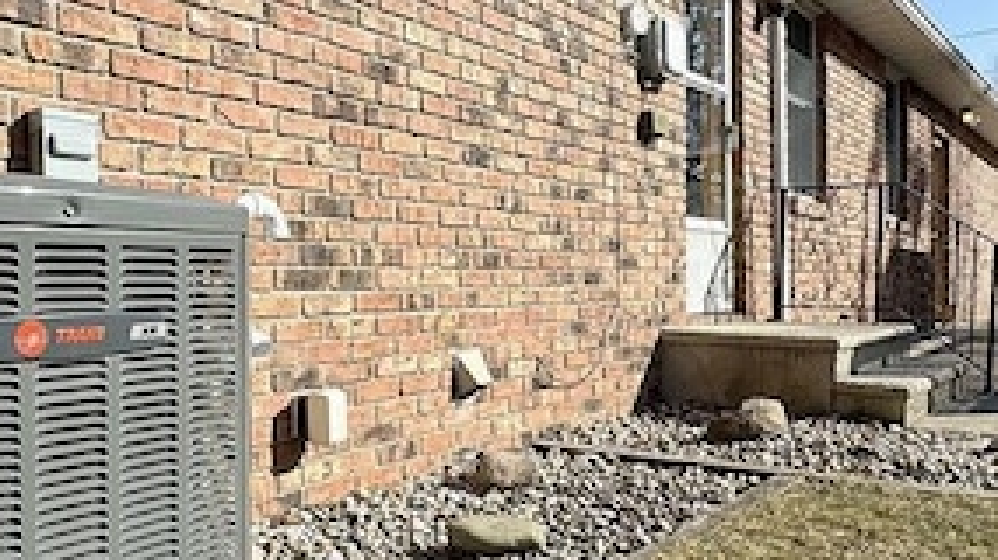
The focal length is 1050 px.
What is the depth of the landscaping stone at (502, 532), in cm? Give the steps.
Opposite edges: (446, 536), (546, 533)
Physical span: about 30.6 cm
Apparent span = sqrt((546 - 446)^2 + (536 - 533)^2) = 100 px
Distance from the camera = focal length * physical span / apparent span = 1050 * 30.6 / 100 = 321.3 cm
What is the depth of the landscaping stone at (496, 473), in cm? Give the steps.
Opposite edges: (462, 477), (539, 472)
Physical span: about 29.1 cm
Apparent span = sqrt((539 - 462)^2 + (477 - 472)^2) = 77 px
Distance from the camera = focal length * physical span / apparent span = 1050 * 29.1 / 77 = 396.8 cm
